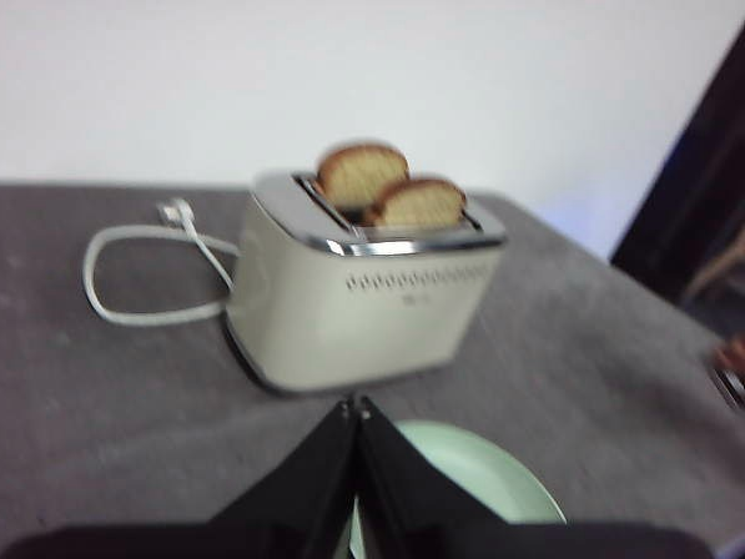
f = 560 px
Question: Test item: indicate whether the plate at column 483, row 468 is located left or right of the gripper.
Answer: Right.

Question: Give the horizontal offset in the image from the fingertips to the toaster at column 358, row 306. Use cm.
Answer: Right: 0.4 centimeters.

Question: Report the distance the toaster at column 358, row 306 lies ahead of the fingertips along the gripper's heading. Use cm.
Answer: Approx. 34.1 centimeters.

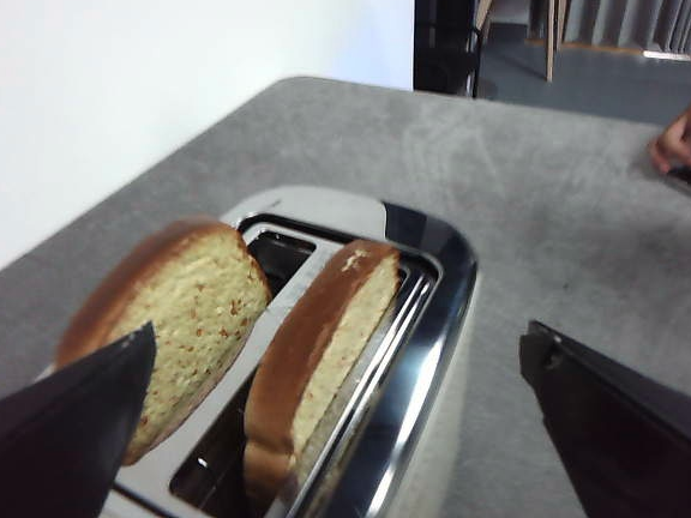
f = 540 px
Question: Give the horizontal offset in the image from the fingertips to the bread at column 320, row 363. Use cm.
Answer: Left: 0.7 centimeters.

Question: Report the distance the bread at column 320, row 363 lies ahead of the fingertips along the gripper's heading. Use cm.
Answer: Approx. 4.7 centimeters.

